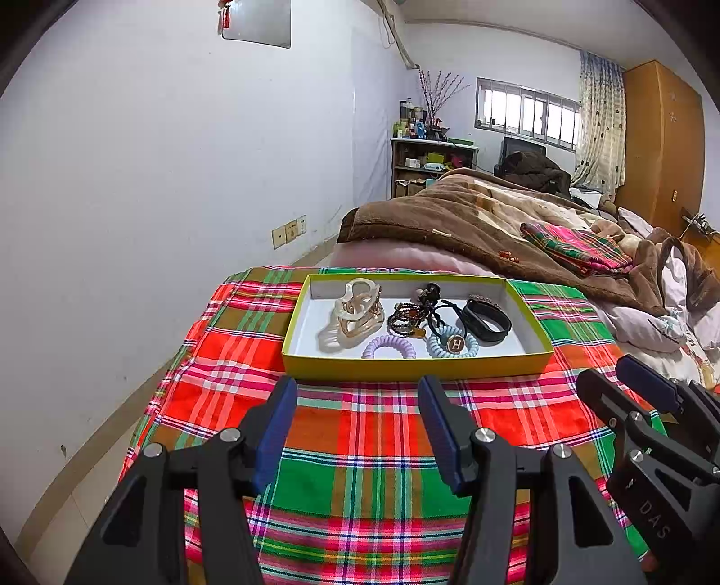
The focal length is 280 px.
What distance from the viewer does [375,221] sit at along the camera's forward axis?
0.56 m

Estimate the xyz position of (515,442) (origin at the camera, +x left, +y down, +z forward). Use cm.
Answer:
(-13.9, 11.4, 19.1)

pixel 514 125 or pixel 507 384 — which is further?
pixel 514 125

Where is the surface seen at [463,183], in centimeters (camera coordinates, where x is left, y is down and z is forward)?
(-45.5, -53.5, 102.1)

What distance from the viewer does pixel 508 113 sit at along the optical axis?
178.6cm

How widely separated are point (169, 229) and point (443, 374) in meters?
0.88

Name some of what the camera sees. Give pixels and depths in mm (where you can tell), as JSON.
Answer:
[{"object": "beaded bracelet", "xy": [405, 317]}, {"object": "black band", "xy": [488, 321]}, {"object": "lilac spiral hair tie", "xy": [389, 348]}, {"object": "small sparkly clip", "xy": [484, 299], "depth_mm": 344}, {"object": "shallow yellow-green tray", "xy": [416, 367], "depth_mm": 242}]

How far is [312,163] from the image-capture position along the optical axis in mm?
1257

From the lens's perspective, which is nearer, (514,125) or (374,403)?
(374,403)

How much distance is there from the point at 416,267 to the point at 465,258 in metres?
0.10

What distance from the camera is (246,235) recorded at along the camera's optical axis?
103.4 cm

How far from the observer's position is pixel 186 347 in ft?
0.95

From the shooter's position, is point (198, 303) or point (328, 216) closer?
point (198, 303)

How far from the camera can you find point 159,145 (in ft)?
1.85

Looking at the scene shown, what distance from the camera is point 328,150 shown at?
1336 millimetres

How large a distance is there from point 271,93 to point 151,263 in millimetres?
824

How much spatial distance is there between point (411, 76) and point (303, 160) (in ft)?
5.98

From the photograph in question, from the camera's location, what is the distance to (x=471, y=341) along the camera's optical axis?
287 millimetres
